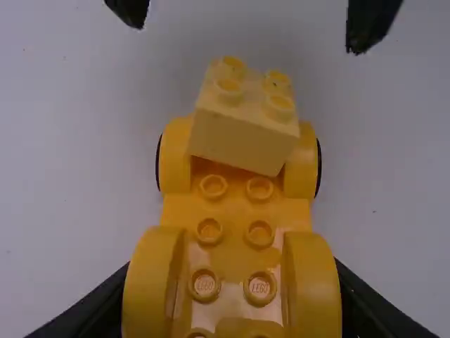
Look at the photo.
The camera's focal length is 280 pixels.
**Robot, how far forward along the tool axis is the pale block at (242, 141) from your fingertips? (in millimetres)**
11 mm.

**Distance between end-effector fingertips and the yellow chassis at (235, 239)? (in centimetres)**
1.5 cm.

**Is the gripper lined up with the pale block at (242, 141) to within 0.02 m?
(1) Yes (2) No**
(2)

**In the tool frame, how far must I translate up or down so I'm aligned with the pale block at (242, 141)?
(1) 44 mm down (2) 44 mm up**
(2)

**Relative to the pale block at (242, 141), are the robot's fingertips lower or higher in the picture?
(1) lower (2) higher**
(1)

